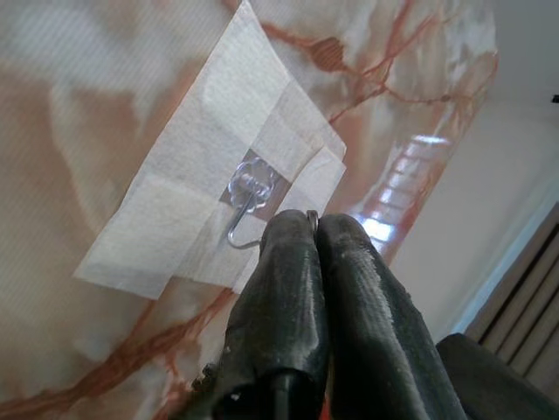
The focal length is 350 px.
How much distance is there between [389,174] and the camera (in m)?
0.242

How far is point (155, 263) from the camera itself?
0.436 feet

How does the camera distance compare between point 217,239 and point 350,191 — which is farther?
point 350,191

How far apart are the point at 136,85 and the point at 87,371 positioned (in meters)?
0.105

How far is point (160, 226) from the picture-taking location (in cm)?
12.8

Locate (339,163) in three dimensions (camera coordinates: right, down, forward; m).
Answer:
(0.036, -0.024, 0.198)

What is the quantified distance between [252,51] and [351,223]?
0.261 ft

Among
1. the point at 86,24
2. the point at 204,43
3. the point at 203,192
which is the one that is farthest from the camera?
the point at 203,192

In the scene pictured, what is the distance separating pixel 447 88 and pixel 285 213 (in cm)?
21.6

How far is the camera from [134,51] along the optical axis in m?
0.103

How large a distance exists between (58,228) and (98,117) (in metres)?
0.035

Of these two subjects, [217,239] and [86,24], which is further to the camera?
[217,239]

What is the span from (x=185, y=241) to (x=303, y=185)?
0.070 meters

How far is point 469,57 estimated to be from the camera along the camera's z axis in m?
0.262

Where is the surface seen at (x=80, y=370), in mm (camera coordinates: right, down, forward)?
(-71, 61, 129)

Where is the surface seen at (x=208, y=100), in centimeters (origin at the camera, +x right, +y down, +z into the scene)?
(-2.4, -3.7, 12.5)

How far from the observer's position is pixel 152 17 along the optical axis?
0.339 feet

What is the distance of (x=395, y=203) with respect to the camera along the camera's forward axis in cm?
25.9

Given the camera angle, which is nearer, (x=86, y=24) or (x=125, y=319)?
(x=86, y=24)

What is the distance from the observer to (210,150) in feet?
0.435

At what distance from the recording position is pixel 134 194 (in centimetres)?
11.7

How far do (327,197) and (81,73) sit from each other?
0.136 m

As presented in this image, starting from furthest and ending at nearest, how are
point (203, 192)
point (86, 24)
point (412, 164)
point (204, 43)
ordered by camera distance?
point (412, 164) > point (203, 192) > point (204, 43) > point (86, 24)
